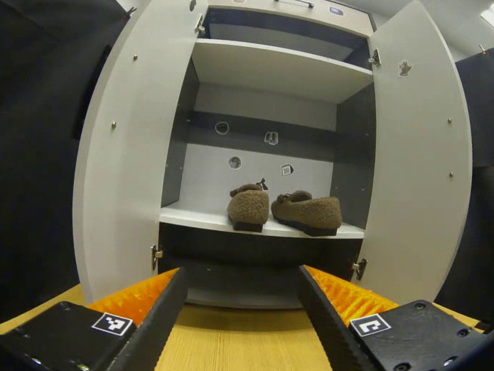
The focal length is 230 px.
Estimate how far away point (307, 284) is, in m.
0.129
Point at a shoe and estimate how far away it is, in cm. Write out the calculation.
Pixel: (247, 208)
Opposite edges: (227, 207), (268, 207)
Size in the image = 268 − 227 = 41 px
True size ≈ 7.6 cm
Distance = focal length × true size / size in the image = 230 × 7.6 / 41 = 42.6 cm
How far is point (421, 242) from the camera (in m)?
0.296
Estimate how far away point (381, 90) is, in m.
0.463
